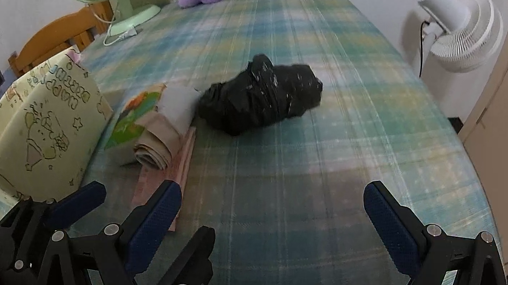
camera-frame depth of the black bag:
16.8 cm
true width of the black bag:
5.2 cm
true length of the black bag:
10.3 cm
